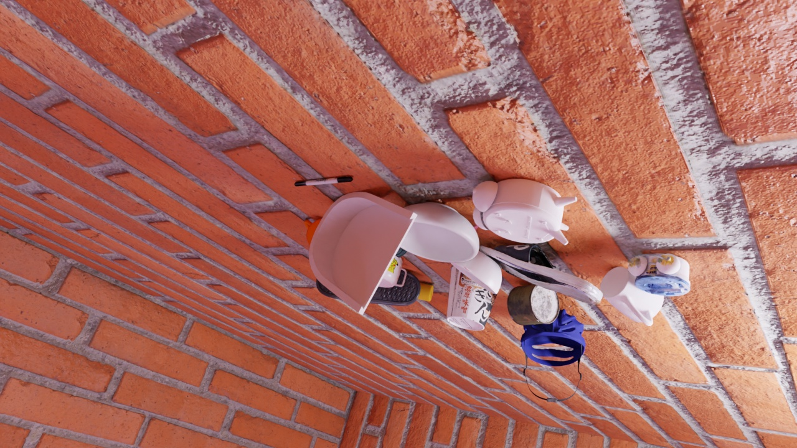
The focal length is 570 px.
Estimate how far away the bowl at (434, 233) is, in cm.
107.6
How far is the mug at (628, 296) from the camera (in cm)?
107.0
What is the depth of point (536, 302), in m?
1.230
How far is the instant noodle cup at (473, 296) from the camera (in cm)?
129.7
